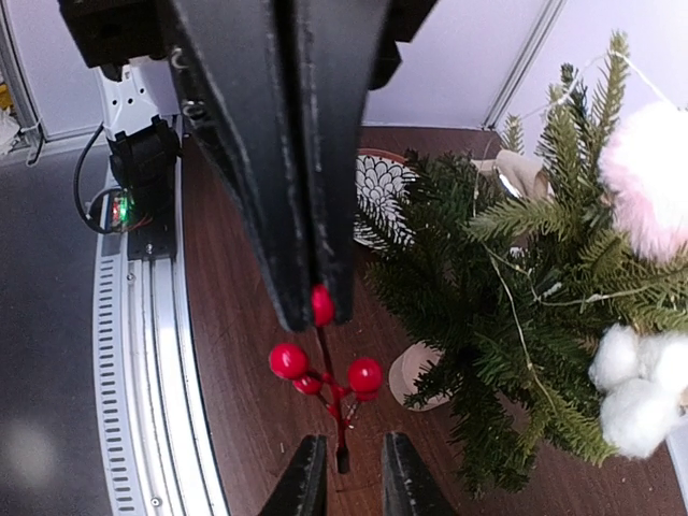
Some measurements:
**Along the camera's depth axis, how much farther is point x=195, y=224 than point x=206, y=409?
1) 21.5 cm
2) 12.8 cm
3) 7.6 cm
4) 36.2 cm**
2

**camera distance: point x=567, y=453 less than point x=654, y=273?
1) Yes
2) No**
2

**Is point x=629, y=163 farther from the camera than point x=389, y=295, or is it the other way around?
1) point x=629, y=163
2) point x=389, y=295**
2

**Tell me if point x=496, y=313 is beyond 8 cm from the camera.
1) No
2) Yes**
2

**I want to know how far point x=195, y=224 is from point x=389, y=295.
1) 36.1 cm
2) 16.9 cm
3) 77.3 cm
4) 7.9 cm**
1

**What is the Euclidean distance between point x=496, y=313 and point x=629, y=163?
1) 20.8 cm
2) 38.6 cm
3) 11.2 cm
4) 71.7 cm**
3

